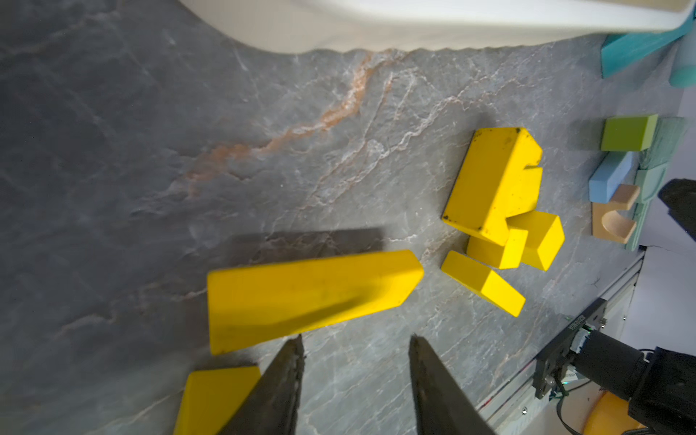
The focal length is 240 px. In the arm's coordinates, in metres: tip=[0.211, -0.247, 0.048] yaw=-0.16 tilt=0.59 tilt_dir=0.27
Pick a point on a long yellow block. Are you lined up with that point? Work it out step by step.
Long yellow block: at (504, 150)
Where the gripper would land: (315, 306)
Offset right in the image ≈ 0.103 m
Offset up in the image ≈ 0.071 m
Image right, in the arm's axes = (cos(yaw), sin(yaw)) = (cos(-0.16), sin(-0.16)) = (0.987, -0.159)
Image up, in the arm's axes = (-sin(yaw), cos(yaw)) = (0.159, 0.987)
Move = offset right × image right + offset up × image up = 0.103 × (0.987, -0.159) + 0.071 × (0.159, 0.987) = (0.113, 0.054) m
New position = tip + move = (0.211, -0.247) + (0.113, 0.054) = (0.324, -0.193) m
Length of the move = √(0.113² + 0.054²) = 0.125 m
Lined up (within 0.02 m)? 0.125 ≥ 0.02, so no
